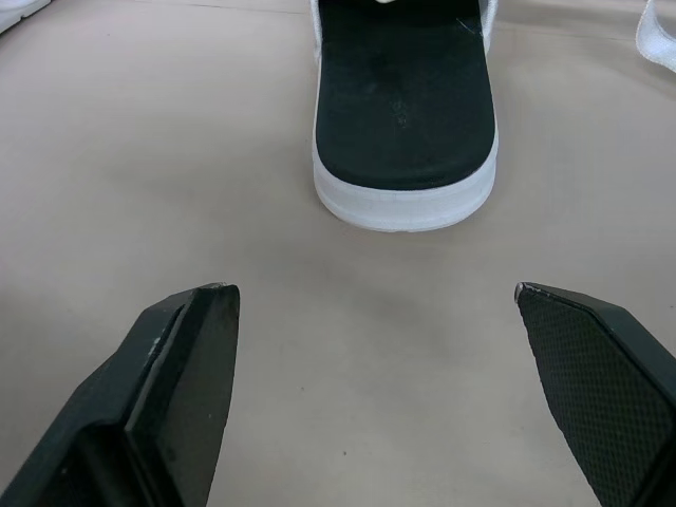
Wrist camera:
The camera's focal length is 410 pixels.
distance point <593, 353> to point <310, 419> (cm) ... 8.7
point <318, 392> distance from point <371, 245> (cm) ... 5.9
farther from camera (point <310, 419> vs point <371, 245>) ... point <371, 245>
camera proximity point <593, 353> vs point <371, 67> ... point <593, 353>
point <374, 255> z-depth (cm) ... 15.9
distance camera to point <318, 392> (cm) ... 13.4
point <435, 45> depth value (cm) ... 17.7
